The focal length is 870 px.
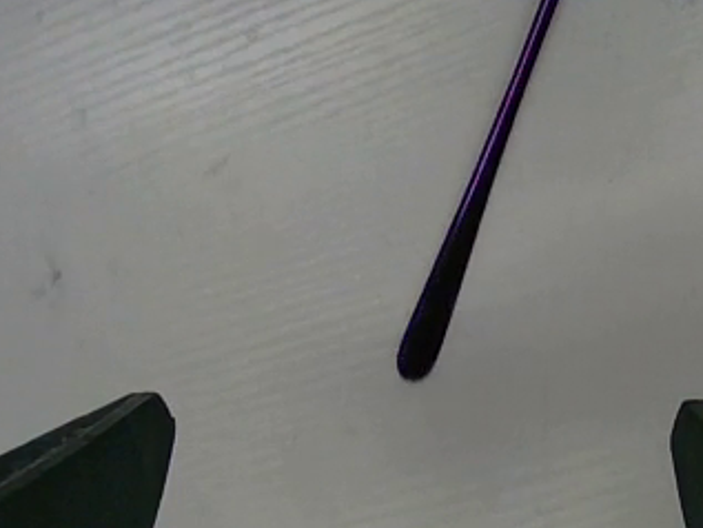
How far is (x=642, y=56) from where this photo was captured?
23.3 cm

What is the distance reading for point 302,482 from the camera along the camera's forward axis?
267mm

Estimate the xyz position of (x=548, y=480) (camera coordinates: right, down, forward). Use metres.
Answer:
(0.060, 0.066, 0.256)

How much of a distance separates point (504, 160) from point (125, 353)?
127 millimetres

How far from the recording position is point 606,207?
9.48 inches

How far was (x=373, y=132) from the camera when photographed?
247 mm

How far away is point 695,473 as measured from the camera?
5.17 inches

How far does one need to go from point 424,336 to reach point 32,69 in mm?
134

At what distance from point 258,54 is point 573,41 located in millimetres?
87

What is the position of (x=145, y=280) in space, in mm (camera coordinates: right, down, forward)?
(-60, 5, 264)

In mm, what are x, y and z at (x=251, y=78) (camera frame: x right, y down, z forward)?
(-27, -51, 250)

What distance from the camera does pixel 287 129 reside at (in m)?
0.251

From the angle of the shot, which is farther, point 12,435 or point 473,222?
point 12,435

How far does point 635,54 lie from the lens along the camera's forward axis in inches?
9.19

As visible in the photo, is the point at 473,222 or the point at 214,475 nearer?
the point at 473,222

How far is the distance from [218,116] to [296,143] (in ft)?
0.076

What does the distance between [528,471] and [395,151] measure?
0.339 ft

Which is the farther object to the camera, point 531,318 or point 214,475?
point 214,475

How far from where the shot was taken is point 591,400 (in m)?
0.250

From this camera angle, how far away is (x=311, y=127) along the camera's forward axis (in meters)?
0.250

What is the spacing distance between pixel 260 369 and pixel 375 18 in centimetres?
10.6
